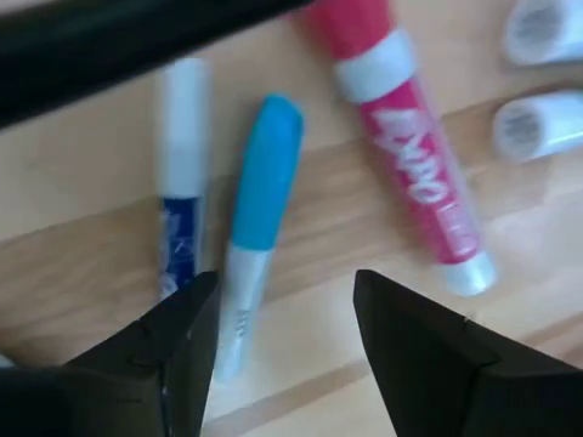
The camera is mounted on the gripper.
The estimated width of the blue-capped marker at (272,151) is 12 mm.
The z-distance from the camera to the blue-capped marker at (272,151) is 92 mm.
